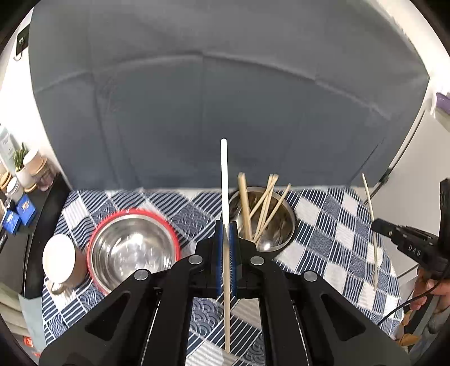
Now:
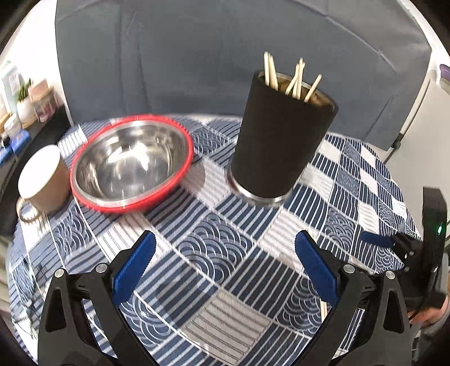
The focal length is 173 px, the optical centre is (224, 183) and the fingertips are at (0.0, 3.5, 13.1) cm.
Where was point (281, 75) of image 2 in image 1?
[253, 187]
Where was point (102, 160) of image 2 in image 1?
[109, 248]
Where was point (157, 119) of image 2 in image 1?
[146, 214]
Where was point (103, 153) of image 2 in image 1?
[109, 242]
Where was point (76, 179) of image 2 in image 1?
[93, 269]
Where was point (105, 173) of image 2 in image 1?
[114, 260]
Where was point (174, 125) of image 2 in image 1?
[160, 220]
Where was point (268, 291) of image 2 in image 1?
[237, 340]
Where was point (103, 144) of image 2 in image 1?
[107, 234]
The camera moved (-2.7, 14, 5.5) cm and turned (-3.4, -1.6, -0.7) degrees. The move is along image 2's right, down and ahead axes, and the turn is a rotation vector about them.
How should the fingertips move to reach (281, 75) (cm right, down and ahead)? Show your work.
Same point in image 1: (253, 187)
Lens distortion: too large to triangulate
Depth by eye ≈ 19.4 cm
Right of the camera ≈ 7.8 cm
Down from the camera ≈ -14.8 cm
Offset = (right, down, depth) - fingertips = (7.8, -14.8, 19.4) - (0.0, 3.5, 13.1) = (7.8, -18.3, 6.3) cm
Between the fingers? no
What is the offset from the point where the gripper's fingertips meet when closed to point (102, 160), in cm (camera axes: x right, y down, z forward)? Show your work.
Same point in image 1: (109, 248)
Lens distortion: too large to triangulate
Depth by eye ≈ 21.4 cm
Right of the camera ≈ -18.4 cm
Down from the camera ≈ -3.5 cm
Offset = (right, down, depth) - fingertips = (-18.4, -3.5, 21.4) - (0.0, 3.5, 13.1) = (-18.4, -7.0, 8.3) cm
Between the fingers? no
